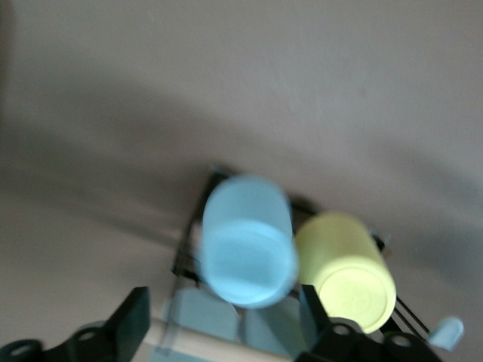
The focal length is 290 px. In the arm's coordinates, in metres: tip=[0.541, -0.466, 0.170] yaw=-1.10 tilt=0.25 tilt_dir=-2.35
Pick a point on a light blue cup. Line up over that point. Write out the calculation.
Light blue cup: at (247, 254)
Going straight down, the gripper lands at: (225, 288)
Offset right in the picture ≈ 0.013 m
Offset up in the picture ≈ 0.017 m
Picture right, in the arm's axes = (cos(yaw), sin(yaw)) = (cos(-1.10), sin(-1.10)) = (0.454, -0.891)
Picture up, in the arm's axes = (-sin(yaw), cos(yaw)) = (0.891, 0.454)
Move = offset right × picture right + offset up × picture up = 0.013 × (0.454, -0.891) + 0.017 × (0.891, 0.454) = (0.021, -0.004) m
New position = tip + move = (0.541, -0.466) + (0.021, -0.004) = (0.562, -0.470) m
Distance to move = √(0.021² + (-0.004)²) = 0.021 m
Lined up before moving (within 0.02 m)? 0.021 ≥ 0.02, so no
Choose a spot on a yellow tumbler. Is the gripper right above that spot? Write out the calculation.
Yellow tumbler: at (341, 260)
Going straight down, the gripper lands at: (225, 288)
Offset right in the picture ≈ 0.083 m
Offset up in the picture ≈ -0.007 m (as if seen from straight overhead; perspective puts the point's pixel above the landing spot)
Picture right, in the arm's axes = (cos(yaw), sin(yaw)) = (cos(-1.10), sin(-1.10)) = (0.454, -0.891)
Picture up, in the arm's axes = (-sin(yaw), cos(yaw)) = (0.891, 0.454)
Move = offset right × picture right + offset up × picture up = 0.083 × (0.454, -0.891) + (-0.007) × (0.891, 0.454) = (0.031, -0.077) m
New position = tip + move = (0.541, -0.466) + (0.031, -0.077) = (0.572, -0.543) m
Distance to move = √(0.031² + (-0.077)²) = 0.083 m
Lined up (within 0.02 m)? 0.083 ≥ 0.02, so no
